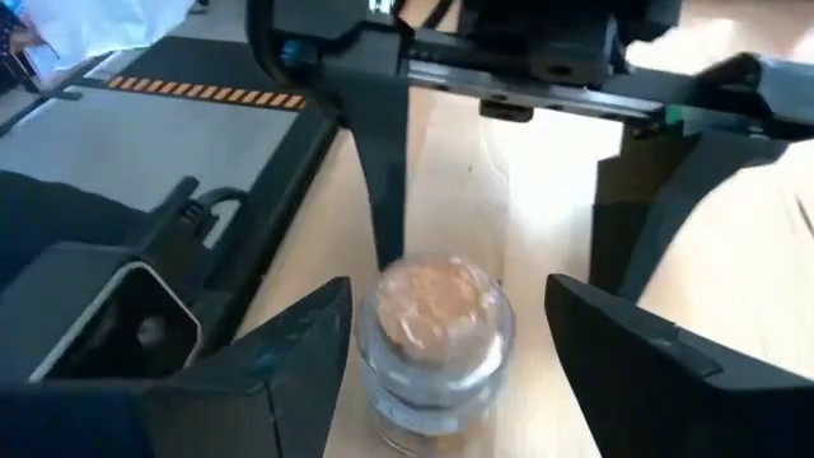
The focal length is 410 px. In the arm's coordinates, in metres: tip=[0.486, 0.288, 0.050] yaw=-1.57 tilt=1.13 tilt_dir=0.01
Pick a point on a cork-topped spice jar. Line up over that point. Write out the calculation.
Cork-topped spice jar: at (433, 333)
Going straight down, the gripper lands at: (445, 298)
Offset right in the picture ≈ -0.004 m
Offset up in the picture ≈ -0.017 m
Picture right, in the arm's axes = (cos(yaw), sin(yaw)) = (cos(-1.57), sin(-1.57)) = (0.001, -1.000)
Picture up, in the arm's axes = (-sin(yaw), cos(yaw)) = (1.000, 0.001)
Move = offset right × picture right + offset up × picture up = -0.004 × (0.001, -1.000) + (-0.017) × (1.000, 0.001) = (-0.017, 0.004) m
Target = tip + move = (0.486, 0.288) + (-0.017, 0.004) = (0.469, 0.292) m
Length of the move = √((-0.017)² + 0.004²) = 0.017 m
Lined up already (within 0.02 m)? 0.017 < 0.02, so yes
